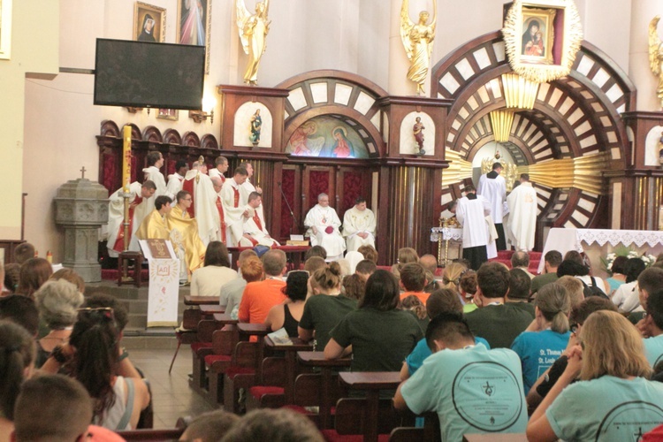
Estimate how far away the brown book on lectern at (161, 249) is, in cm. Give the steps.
Endpoints: (145, 240), (173, 258)
Actual size ≈ 40.8 cm
Size in pixels = √((173 - 145)² + (258 - 240)²) = 33 px
Focal length ≈ 920 px
Distance = focal length × actual size / size in pixels = 920 × 40.8 / 33 = 1137.5 cm
